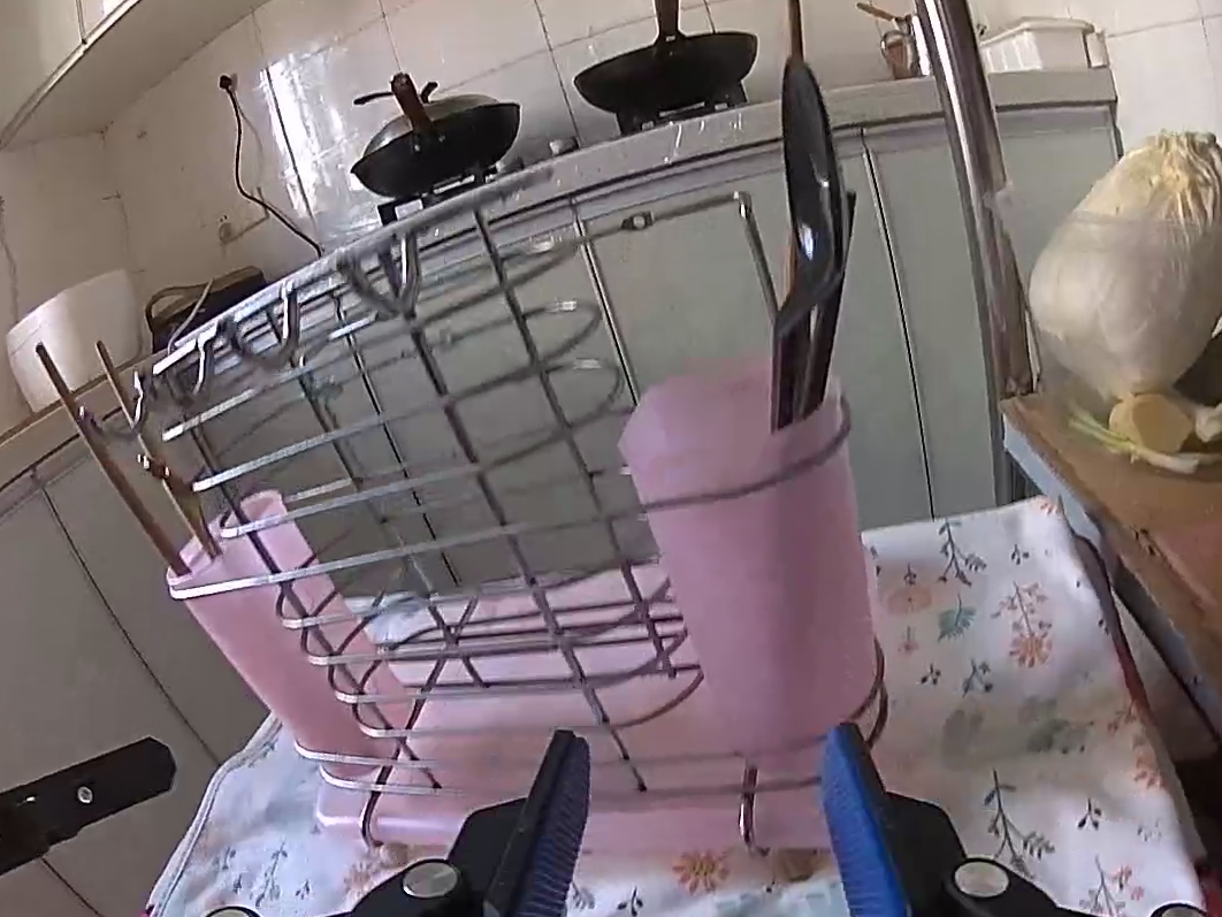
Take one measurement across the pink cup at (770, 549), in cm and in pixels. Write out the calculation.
True span: about 5.3 cm
Opposite edges: (671, 581), (857, 522)
Span in the image = sqrt((857 - 671)^2 + (581 - 522)^2) = 195 px
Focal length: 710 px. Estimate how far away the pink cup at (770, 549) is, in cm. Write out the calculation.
Distance from the camera = focal length * true span / span in the image = 710 * 5.3 / 195 = 19.3 cm
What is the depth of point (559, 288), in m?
0.914
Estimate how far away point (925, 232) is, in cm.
85.5
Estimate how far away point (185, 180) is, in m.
1.240
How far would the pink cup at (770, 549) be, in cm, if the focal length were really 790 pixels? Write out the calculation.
Distance from the camera = focal length * true span / span in the image = 790 * 5.3 / 195 = 21.5 cm
